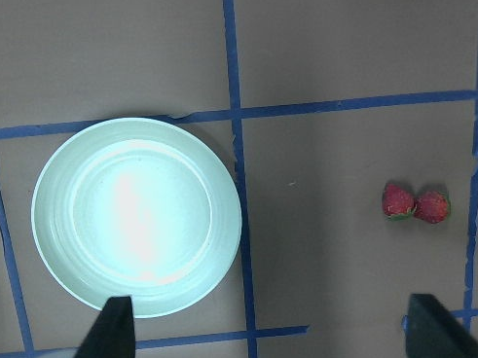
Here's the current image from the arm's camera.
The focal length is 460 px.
**Question:** Sharing only one half of the picture, left or right, which half would mostly leave out the plate seen at <136, 213>?
**Answer:** right

**Question:** Suppose the picture is shown in a mirror. Does the plate seen at <136, 213> then appear on the right?
**Answer:** yes

